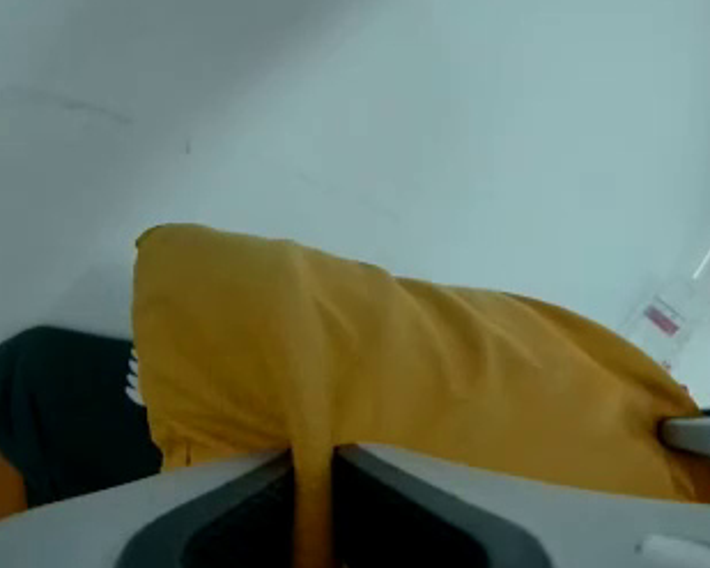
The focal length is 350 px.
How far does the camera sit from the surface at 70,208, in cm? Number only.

29.0

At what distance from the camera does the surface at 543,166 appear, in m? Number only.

0.573

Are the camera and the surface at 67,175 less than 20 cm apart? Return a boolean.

False

